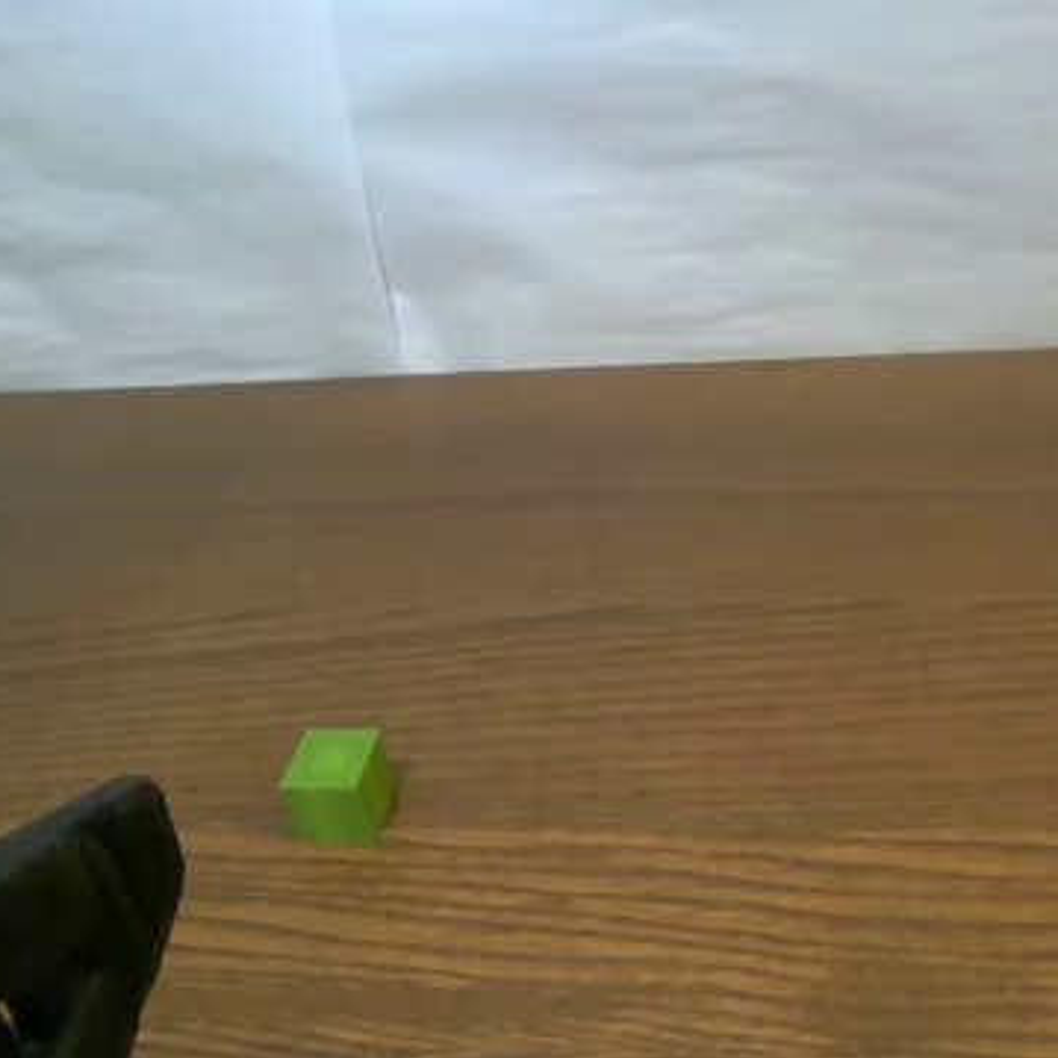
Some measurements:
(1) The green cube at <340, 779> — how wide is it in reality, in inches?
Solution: Maybe 1.4in.
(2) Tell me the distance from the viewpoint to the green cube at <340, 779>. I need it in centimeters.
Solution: 30.9cm or so.
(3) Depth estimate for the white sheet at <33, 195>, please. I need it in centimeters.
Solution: It's about 61.2cm away.
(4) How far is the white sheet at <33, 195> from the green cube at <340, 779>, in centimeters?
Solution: About 51.8cm.
